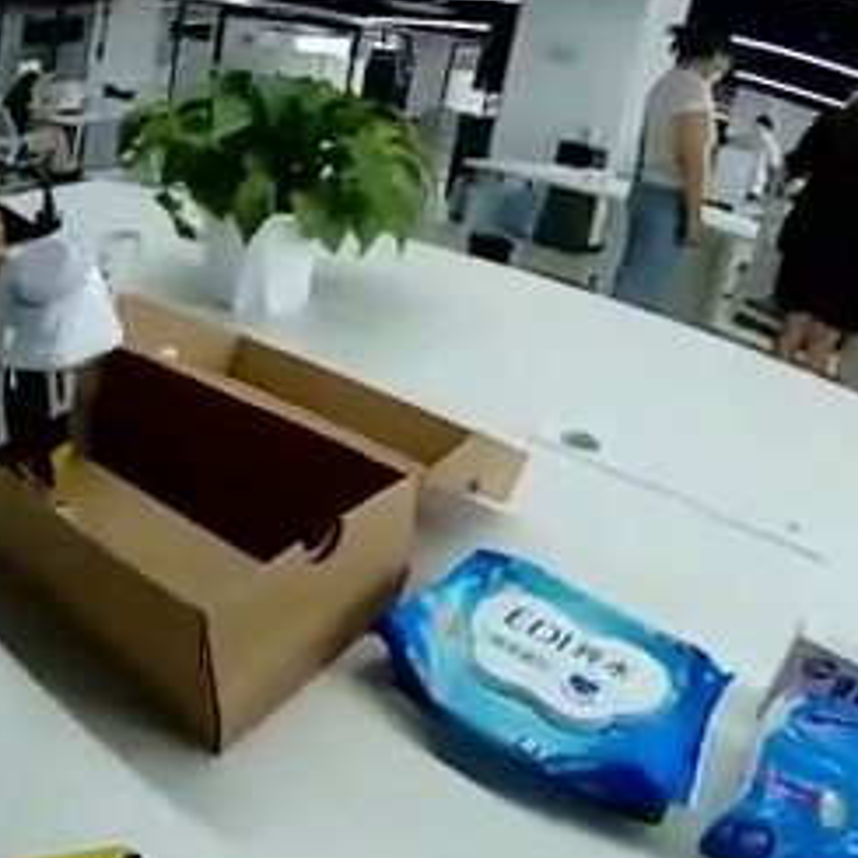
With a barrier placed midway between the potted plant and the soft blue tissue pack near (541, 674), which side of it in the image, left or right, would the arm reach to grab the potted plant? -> left
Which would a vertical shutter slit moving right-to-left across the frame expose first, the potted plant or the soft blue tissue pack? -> the soft blue tissue pack
